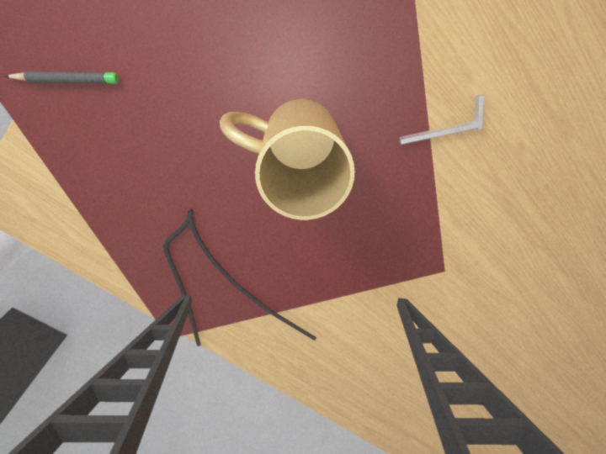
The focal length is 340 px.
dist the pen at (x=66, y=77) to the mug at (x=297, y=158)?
about 21.9 centimeters

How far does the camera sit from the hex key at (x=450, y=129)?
about 33.2 centimeters

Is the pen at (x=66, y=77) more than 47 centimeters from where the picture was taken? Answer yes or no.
no

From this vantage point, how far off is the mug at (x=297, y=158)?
about 34.6 centimeters

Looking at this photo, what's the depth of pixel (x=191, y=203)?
about 37.2 centimeters

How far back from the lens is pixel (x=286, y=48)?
about 30.0 centimeters

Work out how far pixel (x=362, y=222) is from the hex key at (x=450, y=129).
about 13.3 centimeters

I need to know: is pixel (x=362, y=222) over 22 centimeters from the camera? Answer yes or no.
yes

